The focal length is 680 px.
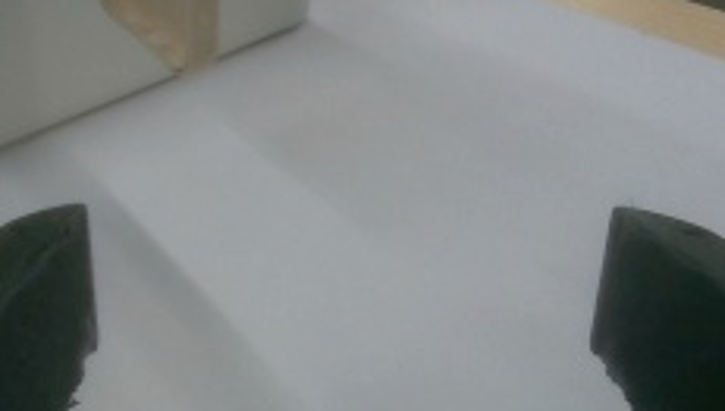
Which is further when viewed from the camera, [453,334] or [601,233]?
[601,233]

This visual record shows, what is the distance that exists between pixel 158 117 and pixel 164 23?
14.5 cm

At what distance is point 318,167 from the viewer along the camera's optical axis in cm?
33.5

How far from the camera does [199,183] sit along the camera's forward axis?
328mm

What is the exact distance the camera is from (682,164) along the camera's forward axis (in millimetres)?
328

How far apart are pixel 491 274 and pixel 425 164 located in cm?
7.4

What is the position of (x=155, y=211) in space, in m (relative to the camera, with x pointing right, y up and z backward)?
(-0.098, -0.003, -0.314)

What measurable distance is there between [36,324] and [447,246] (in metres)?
0.231

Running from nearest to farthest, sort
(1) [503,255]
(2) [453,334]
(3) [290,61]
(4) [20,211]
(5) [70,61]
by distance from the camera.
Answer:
(2) [453,334]
(1) [503,255]
(4) [20,211]
(5) [70,61]
(3) [290,61]

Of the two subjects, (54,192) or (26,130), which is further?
(26,130)

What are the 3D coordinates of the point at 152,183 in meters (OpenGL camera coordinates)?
(-0.105, 0.011, -0.330)

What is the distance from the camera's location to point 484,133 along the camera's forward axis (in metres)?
0.351

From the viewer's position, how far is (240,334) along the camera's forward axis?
26.0 cm

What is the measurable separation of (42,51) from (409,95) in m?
0.197

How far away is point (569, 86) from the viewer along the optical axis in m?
0.381

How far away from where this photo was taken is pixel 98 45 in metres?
0.358

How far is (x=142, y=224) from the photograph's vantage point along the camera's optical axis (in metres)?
0.308

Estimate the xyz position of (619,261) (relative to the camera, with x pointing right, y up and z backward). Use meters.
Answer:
(0.033, -0.007, -0.093)

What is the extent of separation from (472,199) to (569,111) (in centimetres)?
8.8

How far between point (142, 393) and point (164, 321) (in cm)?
3.3

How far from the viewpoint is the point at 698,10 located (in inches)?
19.15

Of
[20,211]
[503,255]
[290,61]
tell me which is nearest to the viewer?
[503,255]

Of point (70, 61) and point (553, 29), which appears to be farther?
point (553, 29)
